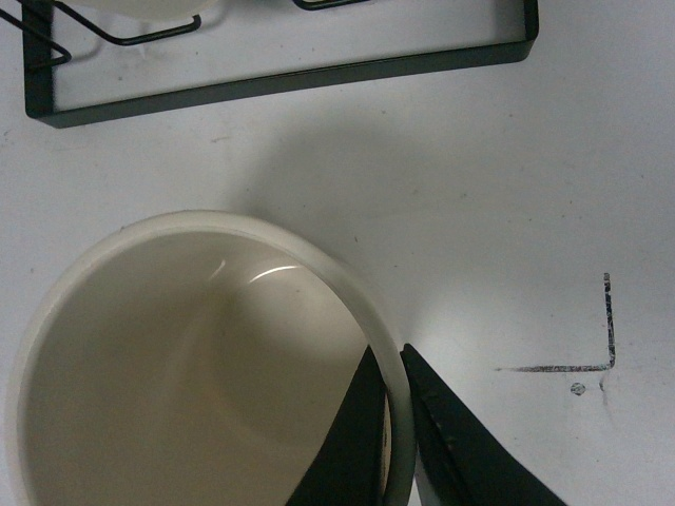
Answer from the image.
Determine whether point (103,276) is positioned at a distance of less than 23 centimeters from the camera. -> Yep
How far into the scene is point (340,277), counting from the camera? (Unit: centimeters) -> Roughly 8.6 centimeters
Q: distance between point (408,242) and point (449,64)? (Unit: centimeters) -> Roughly 7.5 centimeters
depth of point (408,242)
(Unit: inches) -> Roughly 6.8 inches
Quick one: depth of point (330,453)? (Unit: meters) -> Roughly 0.066 meters
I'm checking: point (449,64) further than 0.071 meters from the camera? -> Yep
